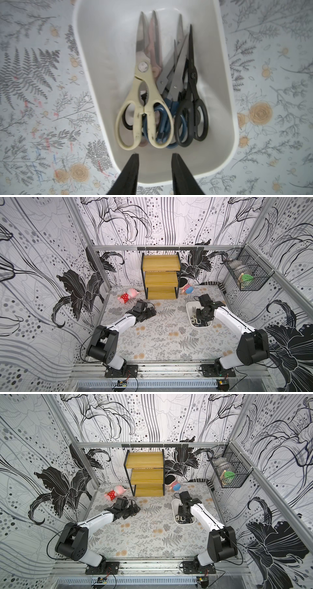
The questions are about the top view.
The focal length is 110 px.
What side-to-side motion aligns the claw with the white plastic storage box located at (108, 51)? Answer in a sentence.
Lining my fingers up with the white plastic storage box located at (108, 51) takes a sideways move of 0.081 m to the left.
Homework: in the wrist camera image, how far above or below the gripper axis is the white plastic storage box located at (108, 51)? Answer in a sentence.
The gripper's vertical error to the white plastic storage box located at (108, 51), expressed in its own frame, is 0.071 m up.
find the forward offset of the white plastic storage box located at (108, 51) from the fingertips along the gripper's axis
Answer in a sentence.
The approach depth from the fingertips to the white plastic storage box located at (108, 51) is about 0.139 m.
